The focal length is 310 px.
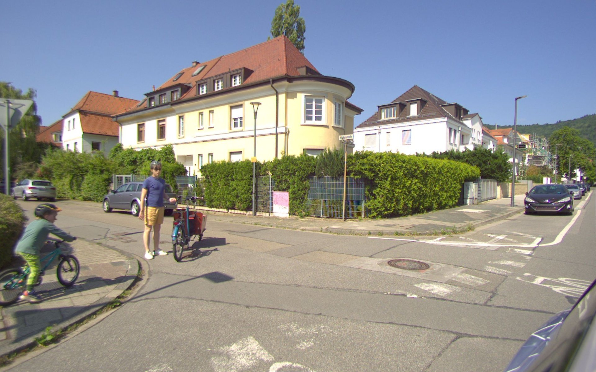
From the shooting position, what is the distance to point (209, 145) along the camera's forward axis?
2266 centimetres

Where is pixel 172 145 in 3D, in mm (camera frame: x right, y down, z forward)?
(-10106, -2945, 25521)

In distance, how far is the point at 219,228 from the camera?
391 inches

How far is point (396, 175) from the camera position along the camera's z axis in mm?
11674

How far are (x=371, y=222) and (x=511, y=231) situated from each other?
4.10 meters

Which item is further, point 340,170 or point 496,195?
point 496,195

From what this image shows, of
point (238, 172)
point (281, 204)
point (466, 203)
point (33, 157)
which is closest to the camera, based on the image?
point (281, 204)

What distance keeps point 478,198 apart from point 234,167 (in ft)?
53.3

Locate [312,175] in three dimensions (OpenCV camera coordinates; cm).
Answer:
(68, -24, 1145)

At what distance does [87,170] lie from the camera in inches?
908

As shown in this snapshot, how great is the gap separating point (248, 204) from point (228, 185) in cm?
141

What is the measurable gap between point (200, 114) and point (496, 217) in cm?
2010

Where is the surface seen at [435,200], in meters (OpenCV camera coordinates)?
(6.63, 0.82, 14.45)

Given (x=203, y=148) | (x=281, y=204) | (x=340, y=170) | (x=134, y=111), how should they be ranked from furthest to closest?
(x=134, y=111)
(x=203, y=148)
(x=281, y=204)
(x=340, y=170)

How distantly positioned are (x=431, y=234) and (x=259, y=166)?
7.56m

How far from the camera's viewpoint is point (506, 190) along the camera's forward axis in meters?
27.5

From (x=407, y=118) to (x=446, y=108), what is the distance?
6.13m

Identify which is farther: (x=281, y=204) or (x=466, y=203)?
(x=466, y=203)

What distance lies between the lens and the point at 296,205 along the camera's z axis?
11832 mm

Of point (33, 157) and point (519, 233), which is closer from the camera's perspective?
point (519, 233)

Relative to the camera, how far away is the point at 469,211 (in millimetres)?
14012

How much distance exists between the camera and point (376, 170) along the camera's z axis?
1111 cm

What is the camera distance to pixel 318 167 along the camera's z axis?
11.1 m
